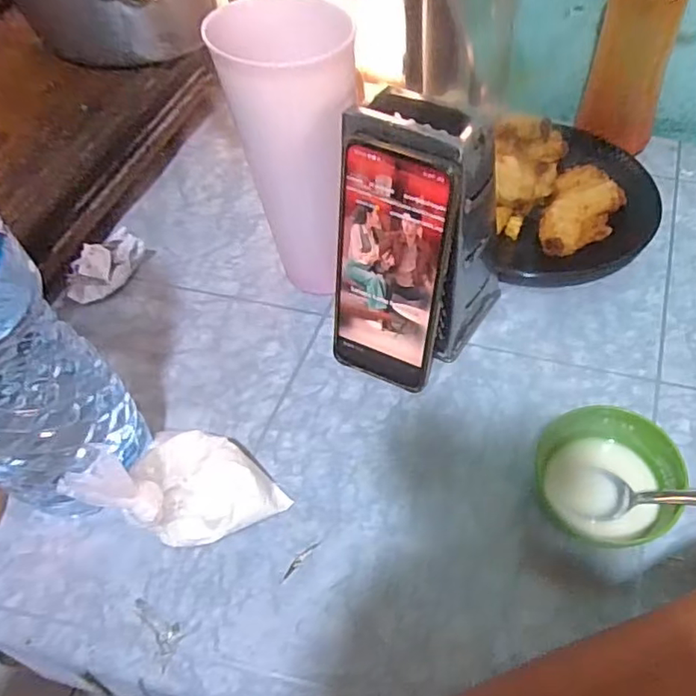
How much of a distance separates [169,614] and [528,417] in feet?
0.876

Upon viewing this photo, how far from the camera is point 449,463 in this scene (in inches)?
15.54

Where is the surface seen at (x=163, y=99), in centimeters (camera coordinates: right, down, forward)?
(-16.0, -22.2, 60.4)

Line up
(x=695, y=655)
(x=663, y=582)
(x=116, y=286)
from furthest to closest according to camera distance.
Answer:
(x=116, y=286), (x=663, y=582), (x=695, y=655)

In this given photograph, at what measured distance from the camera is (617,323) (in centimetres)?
44.9

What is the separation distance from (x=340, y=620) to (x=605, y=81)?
0.525 m

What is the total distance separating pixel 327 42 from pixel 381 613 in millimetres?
347

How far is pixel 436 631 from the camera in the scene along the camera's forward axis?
12.86 inches

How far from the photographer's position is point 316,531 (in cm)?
37.7

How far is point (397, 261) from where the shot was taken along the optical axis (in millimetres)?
390

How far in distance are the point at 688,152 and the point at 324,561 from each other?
0.551 meters

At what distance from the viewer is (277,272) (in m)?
0.529

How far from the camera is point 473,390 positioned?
1.417ft

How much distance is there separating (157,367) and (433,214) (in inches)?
9.74

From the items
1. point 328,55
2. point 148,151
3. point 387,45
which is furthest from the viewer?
point 387,45

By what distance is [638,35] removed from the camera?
1.673 ft

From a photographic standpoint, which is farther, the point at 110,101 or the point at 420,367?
the point at 110,101

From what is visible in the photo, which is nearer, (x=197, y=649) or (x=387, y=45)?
(x=197, y=649)

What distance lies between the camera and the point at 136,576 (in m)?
0.376

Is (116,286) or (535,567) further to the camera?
(116,286)

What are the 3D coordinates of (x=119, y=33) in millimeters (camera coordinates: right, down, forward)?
(-178, -253, 557)

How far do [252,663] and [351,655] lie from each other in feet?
0.187

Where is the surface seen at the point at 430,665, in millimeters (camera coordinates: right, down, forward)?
(48, 185, 316)
